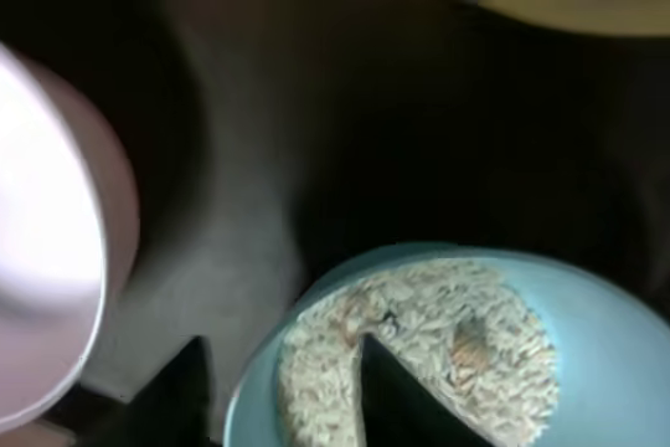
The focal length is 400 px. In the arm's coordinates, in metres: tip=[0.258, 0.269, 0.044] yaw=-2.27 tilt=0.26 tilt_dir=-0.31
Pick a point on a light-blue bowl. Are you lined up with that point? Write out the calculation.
Light-blue bowl: pixel (578, 373)
Where the gripper would land: (290, 290)
Error right in the picture ≈ 0.087 m
Error up in the picture ≈ -0.013 m
Picture right, in the arm's axes = (cos(yaw), sin(yaw)) = (cos(-2.27), sin(-2.27)) = (-0.644, -0.765)
Picture up, in the arm's axes = (-sin(yaw), cos(yaw)) = (0.765, -0.644)
Move = error right * picture right + error up * picture up = 0.087 * (-0.644, -0.765) + (-0.013) * (0.765, -0.644) = (-0.066, -0.058) m
Target = tip + move = (0.258, 0.269) + (-0.066, -0.058) = (0.192, 0.211) m
Distance to move = sqrt((-0.066)^2 + (-0.058)^2) = 0.088 m
Lined up (within 0.02 m)? 0.088 >= 0.02, so no
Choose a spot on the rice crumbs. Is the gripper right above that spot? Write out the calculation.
Rice crumbs: pixel (428, 311)
Where the gripper would land: (290, 290)
Error right in the picture ≈ 0.046 m
Error up in the picture ≈ -0.002 m
Picture right, in the arm's axes = (cos(yaw), sin(yaw)) = (cos(-2.27), sin(-2.27)) = (-0.644, -0.765)
Picture up, in the arm's axes = (-sin(yaw), cos(yaw)) = (0.765, -0.644)
Move = error right * picture right + error up * picture up = 0.046 * (-0.644, -0.765) + (-0.002) * (0.765, -0.644) = (-0.031, -0.034) m
Target = tip + move = (0.258, 0.269) + (-0.031, -0.034) = (0.227, 0.235) m
Distance to move = sqrt((-0.031)^2 + (-0.034)^2) = 0.046 m
Lined up (within 0.02 m)? 0.046 >= 0.02, so no
